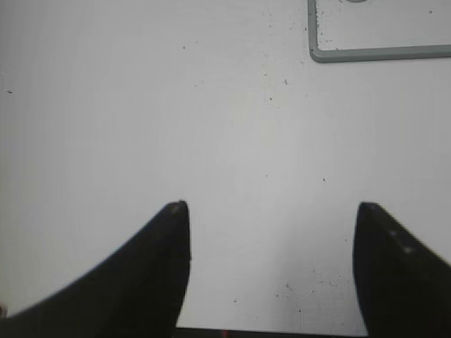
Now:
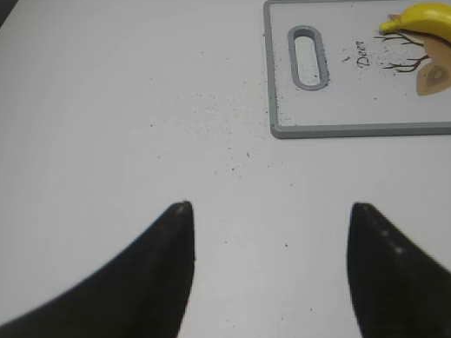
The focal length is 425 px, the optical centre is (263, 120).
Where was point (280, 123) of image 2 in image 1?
[320, 47]
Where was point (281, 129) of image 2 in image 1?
[320, 55]
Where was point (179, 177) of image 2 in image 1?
[217, 109]
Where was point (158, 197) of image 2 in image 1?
[198, 131]
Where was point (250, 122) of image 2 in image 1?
[288, 44]
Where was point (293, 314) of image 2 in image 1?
[328, 247]
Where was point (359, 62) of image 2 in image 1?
out of view
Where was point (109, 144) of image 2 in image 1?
[143, 71]
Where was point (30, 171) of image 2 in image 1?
[73, 102]
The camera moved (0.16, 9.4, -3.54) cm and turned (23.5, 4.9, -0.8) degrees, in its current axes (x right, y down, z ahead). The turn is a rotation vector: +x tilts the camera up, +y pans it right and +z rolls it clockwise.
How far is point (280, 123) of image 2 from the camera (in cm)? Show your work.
Match in image 1: (320, 47)
Lens distortion: small
Corrected for the turn = (320, 47) rotated by (-23.5, -4.9, 0.8) degrees = (283, 225)
Parallax in y = 225 - 123 = 102 px
Pixels from centre = 225 - 120 = 105 px
Depth = (focal length · move down - pixels from centre · move ahead) / parallax = (425 · 9.4 - 105 · (-3.54)) / 102 = (3995 - (-371.7)) / 102 = 4366.7 / 102 = 42.8 cm
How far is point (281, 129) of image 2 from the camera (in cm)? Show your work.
Match in image 1: (320, 55)
Lens distortion: small
Corrected for the turn = (320, 55) rotated by (-23.5, -4.9, 0.8) degrees = (283, 233)
Parallax in y = 233 - 129 = 104 px
Pixels from centre = 233 - 120 = 113 px
Depth = (focal length · move down - pixels from centre · move ahead) / parallax = (425 · 9.4 - 113 · (-3.54)) / 104 = (3995 - (-400.02)) / 104 = 4395.02 / 104 = 42.3 cm
